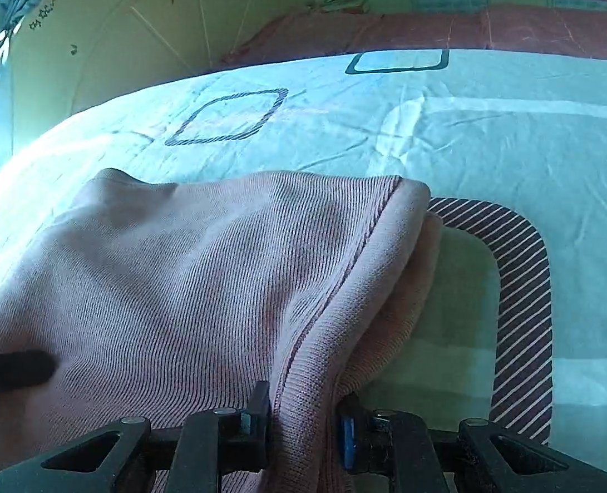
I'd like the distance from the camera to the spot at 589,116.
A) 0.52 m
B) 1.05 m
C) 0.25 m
C) 0.25 m
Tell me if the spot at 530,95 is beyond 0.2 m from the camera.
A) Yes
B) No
A) Yes
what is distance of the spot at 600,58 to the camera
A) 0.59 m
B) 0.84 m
B) 0.84 m
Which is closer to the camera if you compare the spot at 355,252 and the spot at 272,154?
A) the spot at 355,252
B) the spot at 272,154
A) the spot at 355,252
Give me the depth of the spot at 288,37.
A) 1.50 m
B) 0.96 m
A) 1.50 m
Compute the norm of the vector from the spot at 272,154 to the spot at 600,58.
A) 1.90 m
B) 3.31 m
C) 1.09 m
C) 1.09 m
